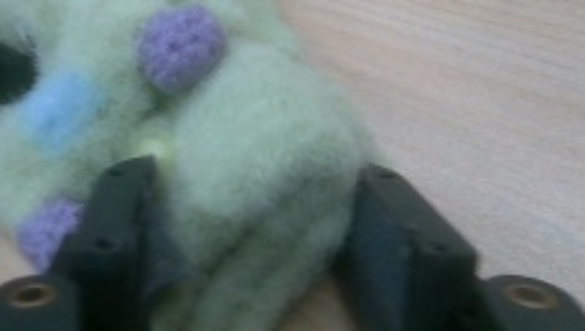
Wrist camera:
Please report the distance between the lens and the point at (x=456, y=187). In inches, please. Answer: Close to 4.5 inches.
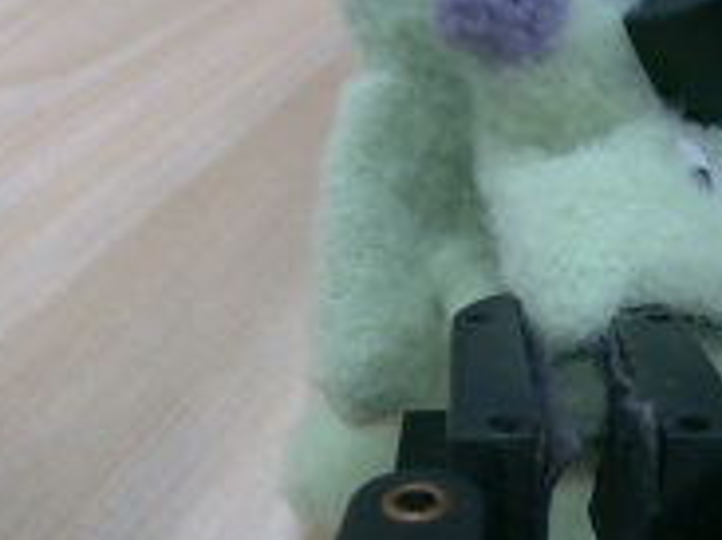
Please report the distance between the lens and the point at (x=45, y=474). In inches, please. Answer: Close to 6.9 inches.
